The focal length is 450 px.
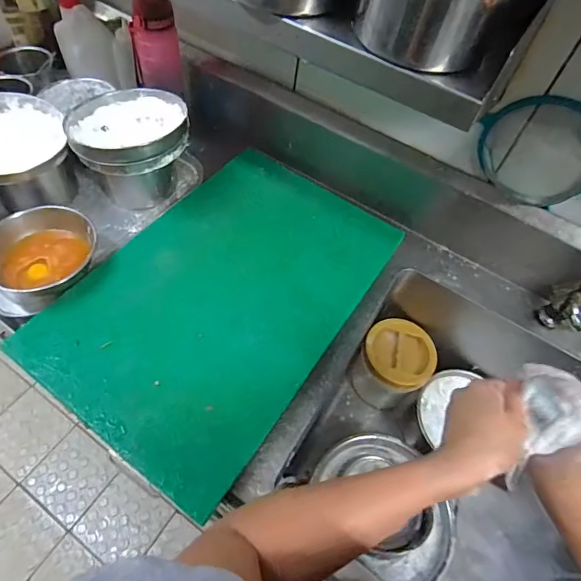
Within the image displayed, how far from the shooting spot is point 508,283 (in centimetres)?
83.5

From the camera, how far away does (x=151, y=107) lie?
804mm

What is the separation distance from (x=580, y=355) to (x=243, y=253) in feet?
1.945

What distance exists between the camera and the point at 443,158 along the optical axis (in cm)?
76.7

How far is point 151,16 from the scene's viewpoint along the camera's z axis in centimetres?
73.0

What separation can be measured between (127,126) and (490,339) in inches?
30.67

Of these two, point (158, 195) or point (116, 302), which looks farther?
point (158, 195)

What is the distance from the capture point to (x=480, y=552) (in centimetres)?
87.2

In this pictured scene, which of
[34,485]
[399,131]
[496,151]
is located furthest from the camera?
[34,485]

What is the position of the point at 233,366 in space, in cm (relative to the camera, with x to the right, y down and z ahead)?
(-8.4, 10.7, 66.2)

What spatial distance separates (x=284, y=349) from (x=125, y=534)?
937mm

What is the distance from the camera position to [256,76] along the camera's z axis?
2.844ft

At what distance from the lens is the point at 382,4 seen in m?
0.399

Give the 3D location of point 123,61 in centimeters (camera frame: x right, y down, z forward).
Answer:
(-33.9, -46.6, 85.9)

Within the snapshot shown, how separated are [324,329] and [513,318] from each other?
0.361 metres

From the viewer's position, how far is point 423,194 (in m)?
0.846

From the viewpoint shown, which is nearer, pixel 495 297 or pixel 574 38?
pixel 574 38

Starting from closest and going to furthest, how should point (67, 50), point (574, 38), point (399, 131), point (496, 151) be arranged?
point (574, 38)
point (496, 151)
point (399, 131)
point (67, 50)

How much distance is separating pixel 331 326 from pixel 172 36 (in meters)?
0.592

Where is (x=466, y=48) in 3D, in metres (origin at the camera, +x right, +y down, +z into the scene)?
(0.166, -0.231, 0.411)

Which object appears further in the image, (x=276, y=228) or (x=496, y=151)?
(x=276, y=228)

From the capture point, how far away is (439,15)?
392mm

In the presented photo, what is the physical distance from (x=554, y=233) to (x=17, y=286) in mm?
851
